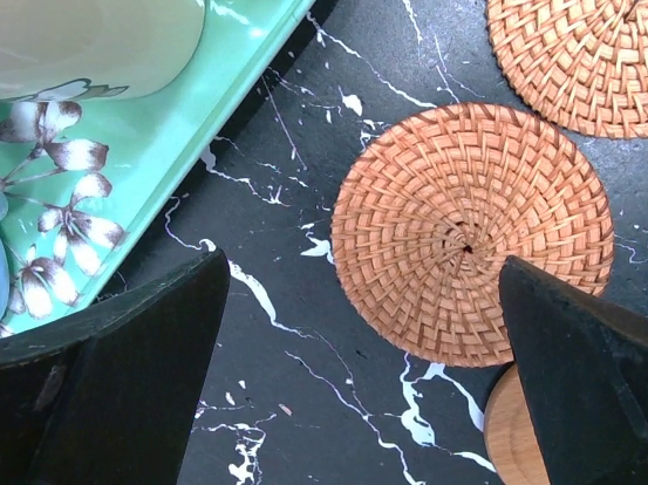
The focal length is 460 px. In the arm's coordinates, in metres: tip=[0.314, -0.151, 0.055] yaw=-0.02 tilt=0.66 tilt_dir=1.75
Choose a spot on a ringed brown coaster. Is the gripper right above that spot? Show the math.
Ringed brown coaster: at (464, 186)
Where the gripper would land: (372, 243)
Gap right in the image ≈ 0.034 m
Gap up in the image ≈ 0.023 m
Image right, in the arm's axes = (cos(yaw), sin(yaw)) = (cos(-0.02), sin(-0.02)) = (1.000, -0.020)
Image up, in the arm's axes = (-sin(yaw), cos(yaw)) = (0.020, 1.000)
Move = gap right · image right + gap up · image up = 0.034 · (1.000, -0.020) + 0.023 · (0.020, 1.000) = (0.034, 0.022) m
New position = tip + move = (0.314, -0.151) + (0.034, 0.022) = (0.348, -0.129) m
Length of the move = √(0.034² + 0.022²) = 0.040 m
Lined up (within 0.02 m)? 0.040 ≥ 0.02, so no
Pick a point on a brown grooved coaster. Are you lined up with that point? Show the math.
Brown grooved coaster: at (511, 443)
Where the gripper would land: (372, 243)
Gap right in the image ≈ 0.059 m
Gap up in the image ≈ -0.090 m
Image right, in the arm's axes = (cos(yaw), sin(yaw)) = (cos(-0.02), sin(-0.02)) = (1.000, -0.020)
Image up, in the arm's axes = (-sin(yaw), cos(yaw)) = (0.020, 1.000)
Move = gap right · image right + gap up · image up = 0.059 · (1.000, -0.020) + (-0.090) · (0.020, 1.000) = (0.057, -0.091) m
New position = tip + move = (0.314, -0.151) + (0.057, -0.091) = (0.371, -0.242) m
Length of the move = √(0.057² + (-0.091)²) = 0.107 m
Lined up (within 0.02 m)? 0.107 ≥ 0.02, so no
